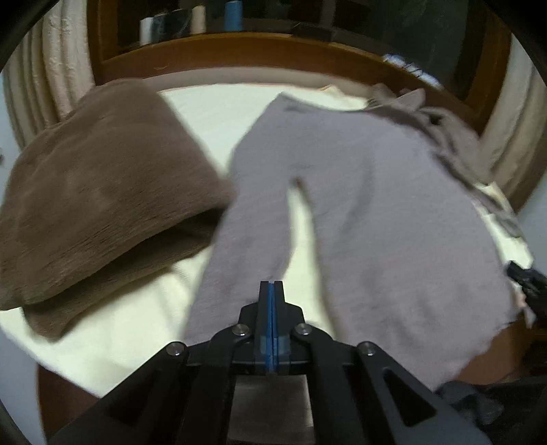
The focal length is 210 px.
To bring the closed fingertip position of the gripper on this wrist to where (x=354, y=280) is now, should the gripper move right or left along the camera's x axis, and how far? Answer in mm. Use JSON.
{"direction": "right", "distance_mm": 67}

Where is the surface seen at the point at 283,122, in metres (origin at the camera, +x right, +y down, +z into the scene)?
(0.022, -0.173, 0.301)

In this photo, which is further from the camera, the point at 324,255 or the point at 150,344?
the point at 324,255

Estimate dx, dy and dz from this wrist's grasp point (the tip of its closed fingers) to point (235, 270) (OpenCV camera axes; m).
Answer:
(-0.021, -0.010, 0.002)

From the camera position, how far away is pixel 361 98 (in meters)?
0.51

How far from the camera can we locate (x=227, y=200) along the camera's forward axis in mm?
148

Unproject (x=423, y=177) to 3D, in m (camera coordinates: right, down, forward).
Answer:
(0.255, -0.090, 0.271)

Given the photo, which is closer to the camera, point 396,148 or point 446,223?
point 446,223

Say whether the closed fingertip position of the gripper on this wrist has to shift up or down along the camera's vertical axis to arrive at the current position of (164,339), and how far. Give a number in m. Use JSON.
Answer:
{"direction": "down", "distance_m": 0.040}

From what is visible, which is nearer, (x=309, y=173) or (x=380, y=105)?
(x=309, y=173)

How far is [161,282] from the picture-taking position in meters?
0.14

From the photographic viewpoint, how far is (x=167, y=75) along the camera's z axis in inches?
16.70

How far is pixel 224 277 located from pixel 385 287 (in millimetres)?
125

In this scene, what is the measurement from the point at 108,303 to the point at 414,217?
32.8 cm

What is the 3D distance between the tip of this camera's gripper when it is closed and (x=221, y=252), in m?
0.04

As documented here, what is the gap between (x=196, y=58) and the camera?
0.40m

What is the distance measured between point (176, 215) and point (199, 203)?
0.69 inches

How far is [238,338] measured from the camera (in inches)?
2.75

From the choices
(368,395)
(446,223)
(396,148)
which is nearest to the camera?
(368,395)

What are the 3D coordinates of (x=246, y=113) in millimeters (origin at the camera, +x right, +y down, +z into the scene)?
(-42, -220, 346)

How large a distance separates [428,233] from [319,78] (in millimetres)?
523

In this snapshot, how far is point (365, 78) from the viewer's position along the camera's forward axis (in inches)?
18.03

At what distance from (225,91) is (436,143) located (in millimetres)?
523

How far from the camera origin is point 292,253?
0.552ft

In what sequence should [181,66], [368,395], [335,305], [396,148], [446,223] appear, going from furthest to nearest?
1. [181,66]
2. [396,148]
3. [446,223]
4. [335,305]
5. [368,395]

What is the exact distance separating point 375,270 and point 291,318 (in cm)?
11.1

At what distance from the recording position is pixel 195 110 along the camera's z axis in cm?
35.2
